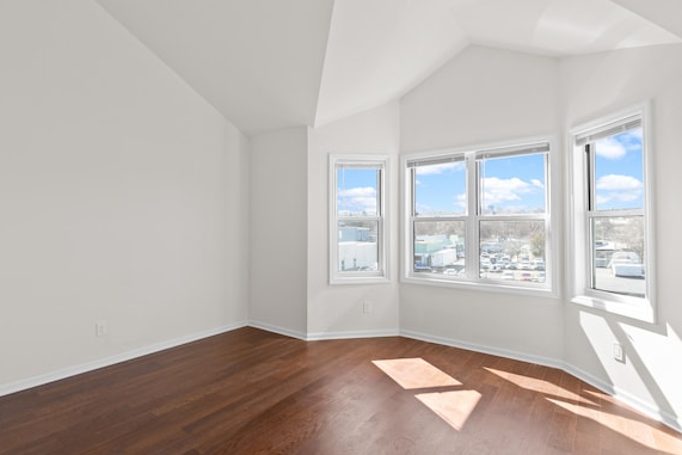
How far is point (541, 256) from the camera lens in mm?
3403

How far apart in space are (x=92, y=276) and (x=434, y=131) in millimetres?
3624

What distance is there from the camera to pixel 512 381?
2.95m

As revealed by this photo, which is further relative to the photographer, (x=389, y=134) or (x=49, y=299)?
(x=389, y=134)

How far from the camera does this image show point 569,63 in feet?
10.1

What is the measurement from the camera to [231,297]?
4.45 m

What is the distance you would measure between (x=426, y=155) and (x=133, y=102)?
3049 millimetres

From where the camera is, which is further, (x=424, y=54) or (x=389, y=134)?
(x=389, y=134)

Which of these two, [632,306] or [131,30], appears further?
[131,30]

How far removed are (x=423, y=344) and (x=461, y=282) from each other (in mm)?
769

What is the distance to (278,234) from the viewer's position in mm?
4295

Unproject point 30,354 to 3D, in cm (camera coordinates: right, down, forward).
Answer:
(-246, 100, 287)

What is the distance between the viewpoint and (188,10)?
2.96 m

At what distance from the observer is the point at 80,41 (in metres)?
3.11

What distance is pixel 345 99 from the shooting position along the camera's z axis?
12.1ft

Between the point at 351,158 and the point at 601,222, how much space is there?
2.41 meters

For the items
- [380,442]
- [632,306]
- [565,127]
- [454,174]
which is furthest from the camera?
[454,174]

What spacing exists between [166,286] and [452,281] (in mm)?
3012

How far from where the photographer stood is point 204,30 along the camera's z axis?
312 cm

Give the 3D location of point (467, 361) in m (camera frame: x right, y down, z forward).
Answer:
(1.17, 1.23, 3.38)

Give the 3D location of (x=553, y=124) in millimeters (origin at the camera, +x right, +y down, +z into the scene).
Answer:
(1907, -924, 3233)

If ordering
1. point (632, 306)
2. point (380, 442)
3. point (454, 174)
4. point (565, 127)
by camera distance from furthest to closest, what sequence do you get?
1. point (454, 174)
2. point (565, 127)
3. point (632, 306)
4. point (380, 442)

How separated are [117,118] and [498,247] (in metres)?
3.91
